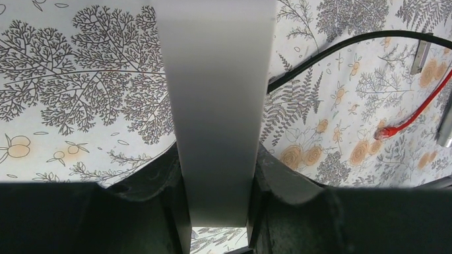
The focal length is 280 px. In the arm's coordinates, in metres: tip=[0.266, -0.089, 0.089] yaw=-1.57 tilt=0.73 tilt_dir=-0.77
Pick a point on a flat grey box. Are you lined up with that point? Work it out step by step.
Flat grey box: at (219, 64)
Where the gripper would land if lowered vertically: (163, 91)
Offset right in the picture: about -0.036 m, after correcting for the viewing angle (in raw pixels, the point is right of the landing spot)
Offset up in the picture: about 0.056 m
Picture right, in the arm's axes = (cos(yaw), sin(yaw)) = (cos(-1.57), sin(-1.57)) = (0.001, -1.000)
Picture up, in the arm's axes = (-sin(yaw), cos(yaw)) = (1.000, 0.001)
Move = offset right * picture right + offset up * picture up = -0.036 * (0.001, -1.000) + 0.056 * (1.000, 0.001) = (0.056, 0.036) m
Target = tip + move = (0.266, -0.089) + (0.056, 0.036) = (0.322, -0.053) m
Distance to move = sqrt(0.056^2 + 0.036^2) = 0.067 m
Lined up (within 0.02 m)? 0.067 >= 0.02, so no
